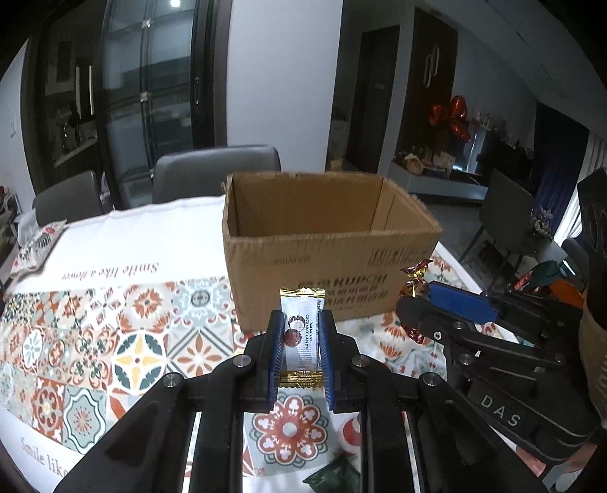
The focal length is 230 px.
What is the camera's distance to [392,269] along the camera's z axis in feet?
0.80

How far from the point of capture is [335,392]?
70 millimetres

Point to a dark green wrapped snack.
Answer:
(336,476)

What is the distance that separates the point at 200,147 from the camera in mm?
1174

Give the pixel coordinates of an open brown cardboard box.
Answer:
[323, 250]

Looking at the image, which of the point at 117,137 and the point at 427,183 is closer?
the point at 117,137

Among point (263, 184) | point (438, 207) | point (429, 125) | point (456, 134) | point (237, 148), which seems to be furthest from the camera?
point (438, 207)

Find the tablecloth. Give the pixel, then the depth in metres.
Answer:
[132,341], 0.245 metres

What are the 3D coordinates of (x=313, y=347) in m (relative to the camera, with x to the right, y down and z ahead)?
(0.007, 0.048, 0.118)

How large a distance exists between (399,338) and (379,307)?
0.178ft

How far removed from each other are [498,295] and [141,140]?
1618 mm

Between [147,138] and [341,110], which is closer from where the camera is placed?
[147,138]

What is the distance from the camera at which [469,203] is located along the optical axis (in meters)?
2.54

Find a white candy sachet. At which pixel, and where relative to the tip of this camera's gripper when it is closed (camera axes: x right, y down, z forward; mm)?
(302, 334), offset (1, 6, -9)

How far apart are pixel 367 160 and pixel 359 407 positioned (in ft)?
10.44

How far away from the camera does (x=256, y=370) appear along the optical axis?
0.262 feet

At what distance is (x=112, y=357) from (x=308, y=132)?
134.9 cm

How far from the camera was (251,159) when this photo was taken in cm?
59.2

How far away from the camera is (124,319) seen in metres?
0.27

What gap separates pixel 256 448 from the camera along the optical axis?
17.5 cm

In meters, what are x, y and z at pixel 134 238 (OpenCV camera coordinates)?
(-0.362, -0.042, 0.414)
